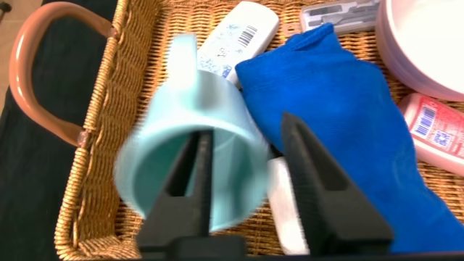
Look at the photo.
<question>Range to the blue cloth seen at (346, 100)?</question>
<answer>roughly 6.7 inches</answer>
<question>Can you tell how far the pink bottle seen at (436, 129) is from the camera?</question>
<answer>roughly 7.4 inches</answer>
